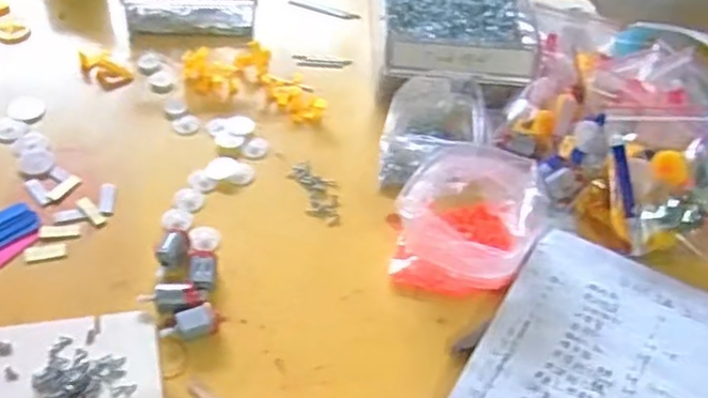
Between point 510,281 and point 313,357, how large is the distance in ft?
0.469

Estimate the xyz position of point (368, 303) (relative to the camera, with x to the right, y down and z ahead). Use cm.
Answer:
(0.8, 7.2, 48.0)

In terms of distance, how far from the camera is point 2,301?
44.2 cm

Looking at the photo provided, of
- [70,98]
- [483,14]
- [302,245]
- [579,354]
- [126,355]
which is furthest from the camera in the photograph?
[483,14]

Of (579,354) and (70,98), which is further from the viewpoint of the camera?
(70,98)

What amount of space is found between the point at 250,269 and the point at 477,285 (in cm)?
15.3

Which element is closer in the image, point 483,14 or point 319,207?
point 319,207

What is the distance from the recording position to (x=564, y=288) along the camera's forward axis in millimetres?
494

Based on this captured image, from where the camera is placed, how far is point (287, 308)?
0.468 metres

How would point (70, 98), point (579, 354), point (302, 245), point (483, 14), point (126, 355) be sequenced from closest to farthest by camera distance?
point (126, 355) < point (579, 354) < point (302, 245) < point (70, 98) < point (483, 14)

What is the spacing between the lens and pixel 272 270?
19.09 inches

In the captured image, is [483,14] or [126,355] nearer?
[126,355]

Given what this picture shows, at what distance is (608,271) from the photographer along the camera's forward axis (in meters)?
0.511

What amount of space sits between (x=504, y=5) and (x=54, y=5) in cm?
42.2

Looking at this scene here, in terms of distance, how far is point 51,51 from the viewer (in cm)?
62.6

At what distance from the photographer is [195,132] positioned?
22.53 inches

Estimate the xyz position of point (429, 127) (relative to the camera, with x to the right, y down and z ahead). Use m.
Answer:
(0.058, -0.056, 0.598)

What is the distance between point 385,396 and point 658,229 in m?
0.233

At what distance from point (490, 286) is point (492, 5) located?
0.292 metres

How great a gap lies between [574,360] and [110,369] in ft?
0.942

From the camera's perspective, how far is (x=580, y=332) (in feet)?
1.547

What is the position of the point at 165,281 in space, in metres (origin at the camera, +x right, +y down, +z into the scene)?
(-0.127, 0.056, 0.457)

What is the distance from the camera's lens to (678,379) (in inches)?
17.97
